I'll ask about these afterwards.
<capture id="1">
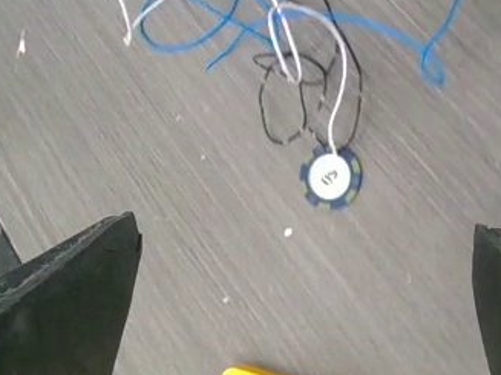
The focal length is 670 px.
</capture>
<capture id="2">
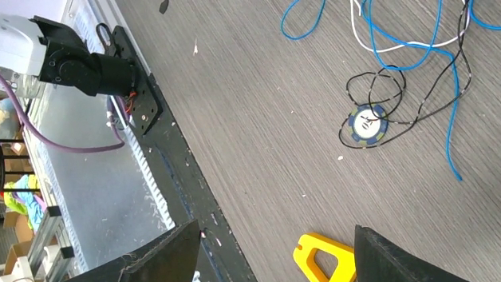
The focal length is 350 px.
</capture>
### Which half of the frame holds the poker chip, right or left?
right

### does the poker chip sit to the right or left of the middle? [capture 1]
right

